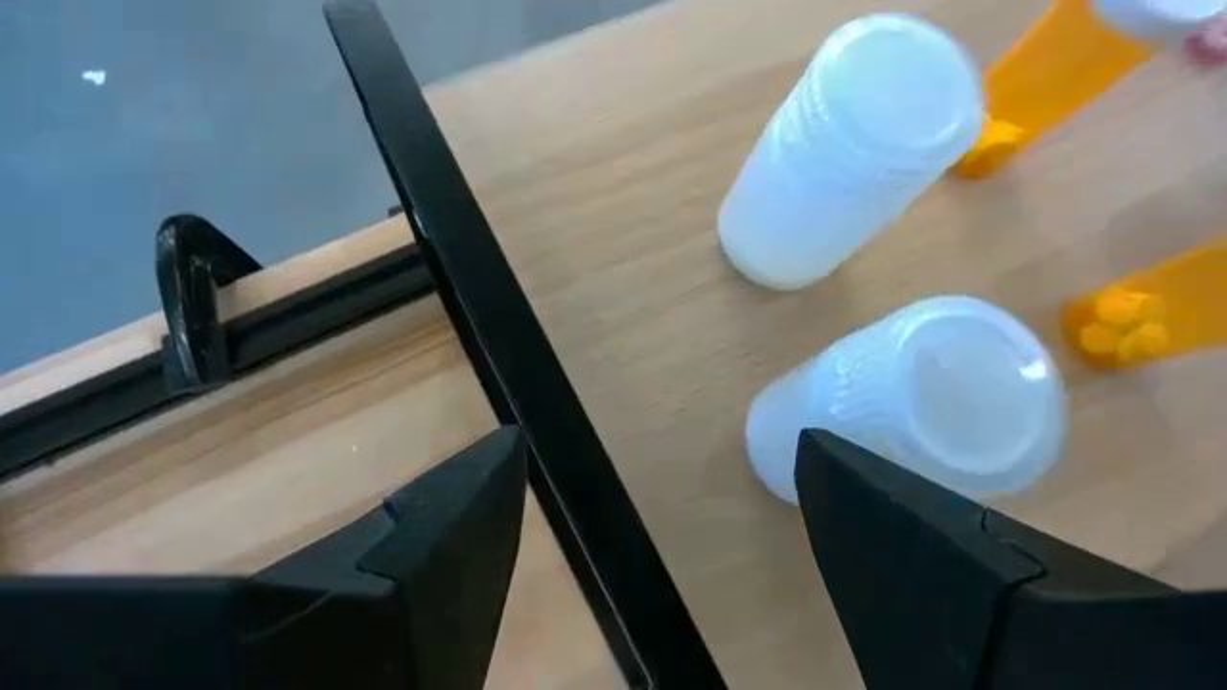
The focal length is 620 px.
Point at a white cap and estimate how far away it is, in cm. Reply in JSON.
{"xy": [934, 386], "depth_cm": 9.6}
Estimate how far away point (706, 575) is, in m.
0.143
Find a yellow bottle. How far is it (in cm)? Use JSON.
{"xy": [1147, 319], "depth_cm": 15.0}
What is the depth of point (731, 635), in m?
0.140
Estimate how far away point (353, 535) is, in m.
0.066
